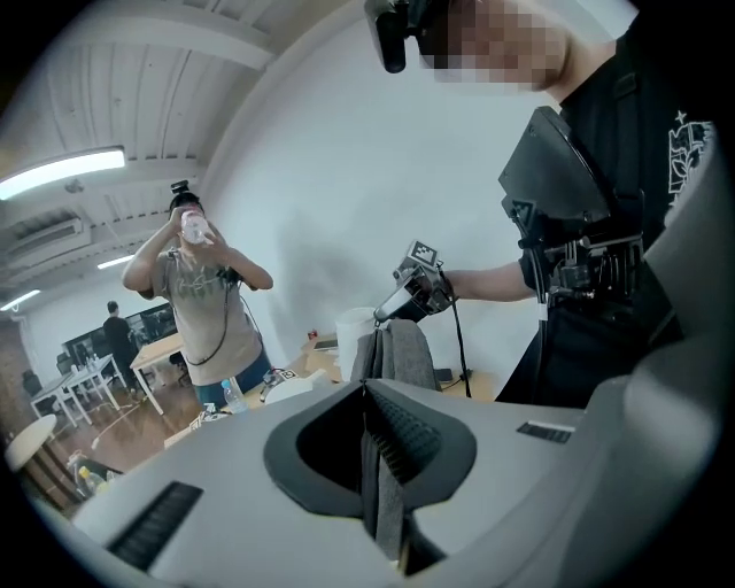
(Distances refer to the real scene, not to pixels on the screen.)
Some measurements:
Straight-line distance, point (219, 208) to point (273, 244)? Around 116.2 cm.
Compute the depth of point (331, 373) in camera coordinates. Around 65.9 cm.
what depth is point (219, 208) at Around 147.0 cm.
quick check: point (369, 160) or point (307, 215) closer to cam? Point (369, 160).
Depth to point (231, 223), please. Around 138.4 cm.
